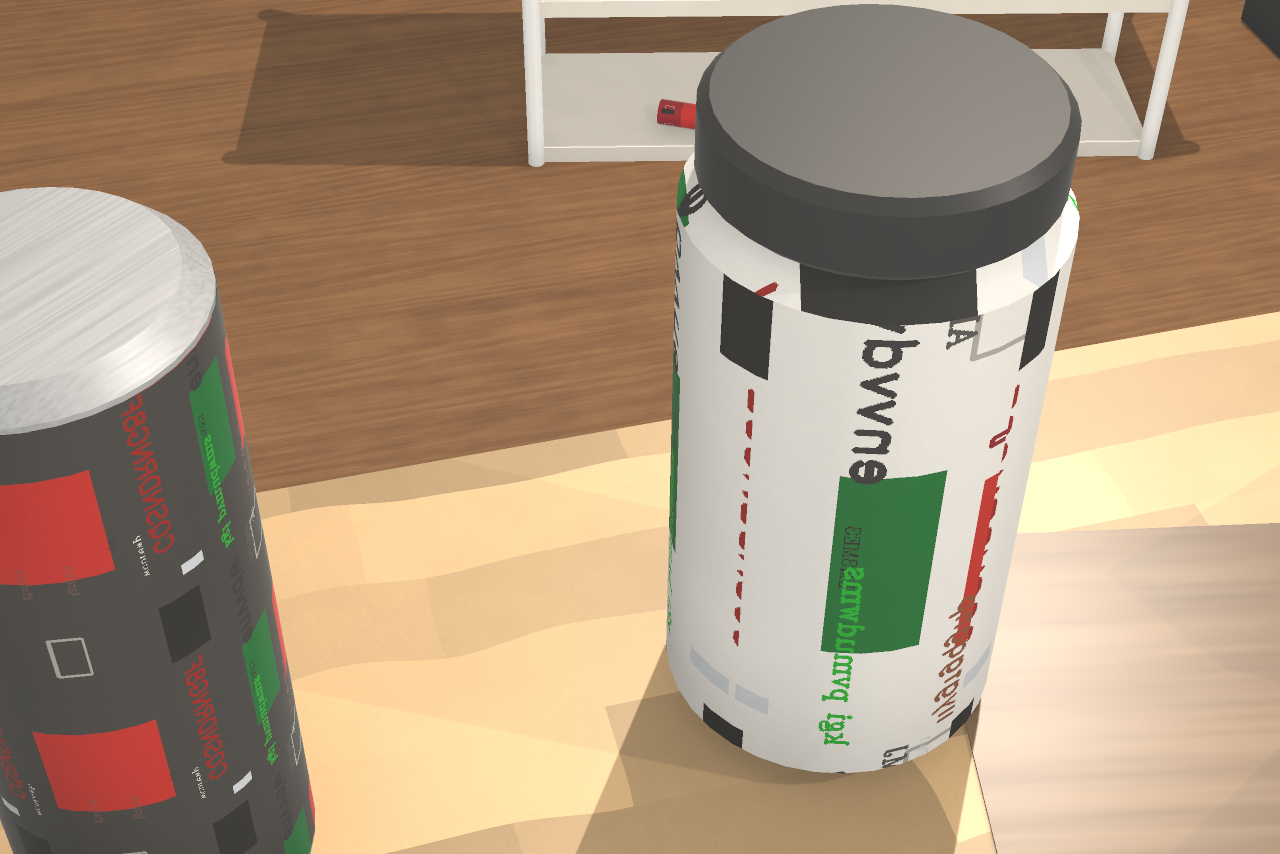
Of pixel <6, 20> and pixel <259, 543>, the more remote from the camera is pixel <6, 20>.
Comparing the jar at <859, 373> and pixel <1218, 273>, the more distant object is pixel <1218, 273>.
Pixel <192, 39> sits 2.1 m from the camera.
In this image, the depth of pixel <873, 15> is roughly 0.3 m.
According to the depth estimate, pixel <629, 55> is 2.0 m from the camera.
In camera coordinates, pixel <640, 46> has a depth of 2.1 m.
